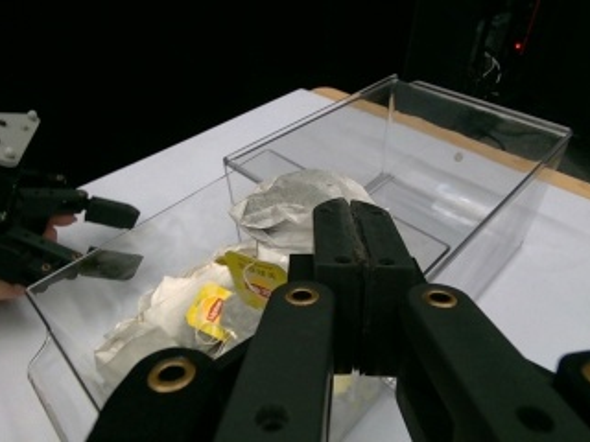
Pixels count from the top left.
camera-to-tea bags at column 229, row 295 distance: 0.238 m
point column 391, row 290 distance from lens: 0.079 m
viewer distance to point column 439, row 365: 0.059 m
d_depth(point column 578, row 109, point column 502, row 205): 1.245 m
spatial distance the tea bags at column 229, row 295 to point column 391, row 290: 0.172 m
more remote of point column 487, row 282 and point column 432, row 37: point column 432, row 37
